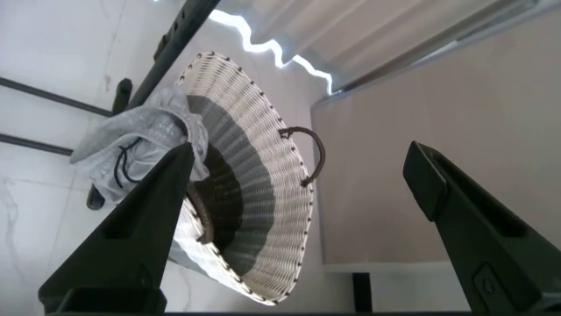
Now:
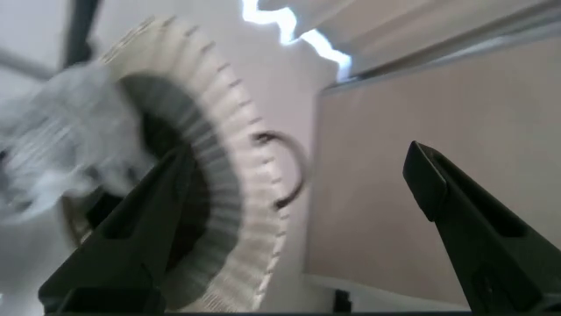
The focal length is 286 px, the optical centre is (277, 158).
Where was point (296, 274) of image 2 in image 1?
[317, 265]
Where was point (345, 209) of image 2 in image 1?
[352, 200]
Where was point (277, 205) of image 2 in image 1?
[304, 181]
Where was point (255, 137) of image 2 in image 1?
[281, 132]
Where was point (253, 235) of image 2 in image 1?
[287, 213]
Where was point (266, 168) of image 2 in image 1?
[293, 154]
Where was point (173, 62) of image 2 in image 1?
[213, 83]
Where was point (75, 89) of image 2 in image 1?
[173, 98]
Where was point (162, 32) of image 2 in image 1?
[209, 61]
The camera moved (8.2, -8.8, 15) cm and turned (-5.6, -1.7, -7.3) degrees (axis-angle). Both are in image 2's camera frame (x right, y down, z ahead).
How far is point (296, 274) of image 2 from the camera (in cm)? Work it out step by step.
In image 1: (317, 265)
Lens distortion: small
Without the rotation = (317, 265) rotated by (5.6, 1.7, 7.3) degrees = (312, 239)
Parallax in y = 239 - 274 = -35 px
Pixels from centre = 239 - 158 = 81 px
Depth = (focal length · move down - pixels from centre · move ahead) / parallax = (286 · (-8.8) - 81 · 15) / (-35) = (-2516.8 - 1215) / (-35) = -3731.8 / (-35) = 106.6 cm
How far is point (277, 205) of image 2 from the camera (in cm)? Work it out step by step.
In image 1: (304, 181)
Lens distortion: small
Without the rotation = (304, 181) rotated by (5.6, 1.7, 7.3) degrees = (311, 157)
Parallax in y = 157 - 205 = -48 px
Pixels from centre = 157 - 158 = -1 px
Depth = (focal length · move down - pixels from centre · move ahead) / parallax = (286 · (-8.8) - (-1) · 15) / (-48) = (-2516.8 - (-15)) / (-48) = -2501.8 / (-48) = 52.1 cm
